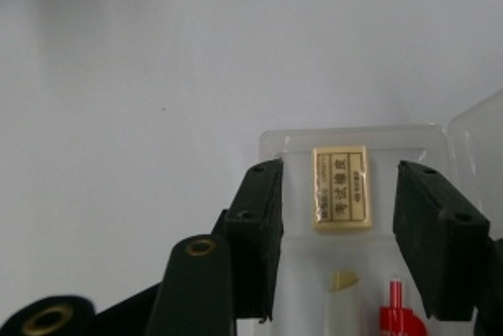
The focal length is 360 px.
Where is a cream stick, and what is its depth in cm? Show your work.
Position in the image: (343, 310)
Edges: (325, 314), (362, 314)
Size in pixels = 362 - 325 = 37 px
Physical size ≈ 1.3 cm
Distance = focal length * physical size / size in pixels = 360 * 1.3 / 37 = 12.6 cm
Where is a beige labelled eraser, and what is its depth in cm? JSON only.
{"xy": [343, 189], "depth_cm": 13.7}
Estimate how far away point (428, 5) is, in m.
0.180
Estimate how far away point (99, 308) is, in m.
0.145
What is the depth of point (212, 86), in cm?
17.6
